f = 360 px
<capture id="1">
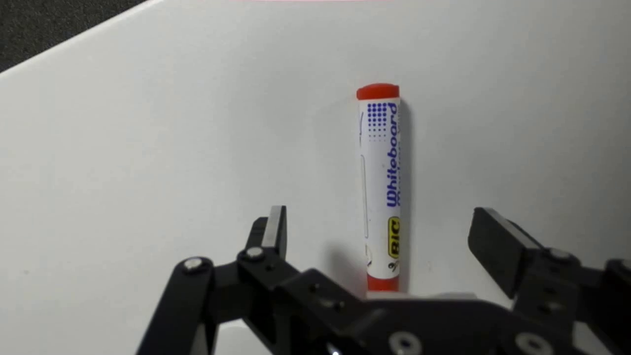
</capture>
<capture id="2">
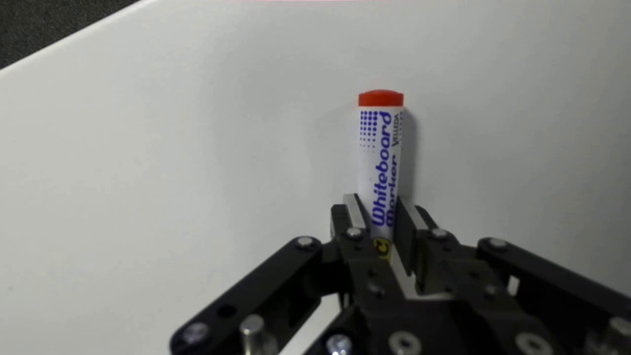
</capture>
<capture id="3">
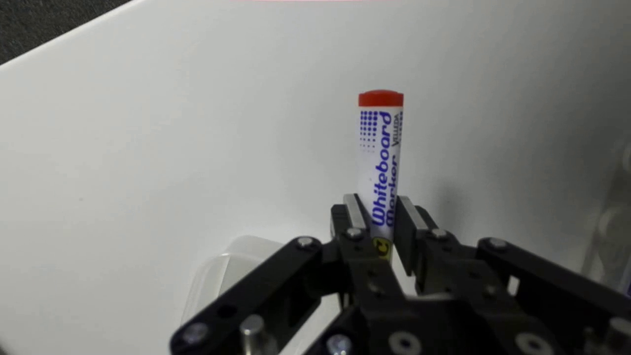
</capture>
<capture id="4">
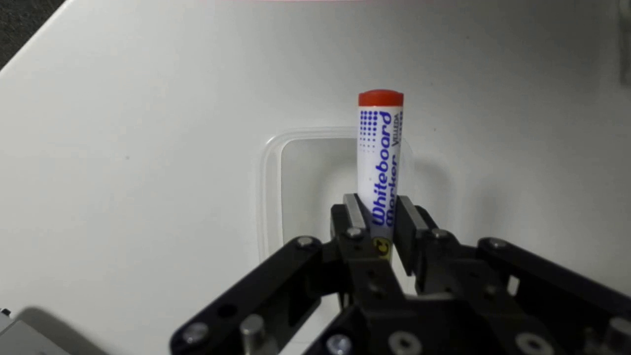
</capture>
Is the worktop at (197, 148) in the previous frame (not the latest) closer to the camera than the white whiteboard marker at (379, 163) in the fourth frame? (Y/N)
N

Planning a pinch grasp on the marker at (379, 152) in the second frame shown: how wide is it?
about 1.8cm

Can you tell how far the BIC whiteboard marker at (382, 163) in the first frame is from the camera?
about 17.2cm

